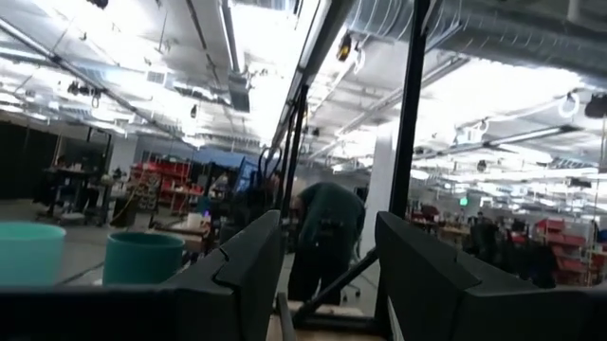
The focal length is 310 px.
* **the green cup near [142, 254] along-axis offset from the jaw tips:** 15.7 cm
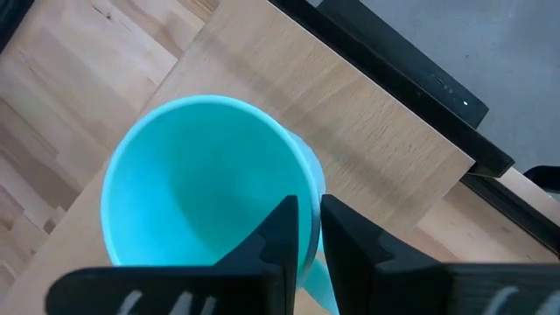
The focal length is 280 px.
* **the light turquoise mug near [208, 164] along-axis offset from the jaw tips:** 3.7 cm
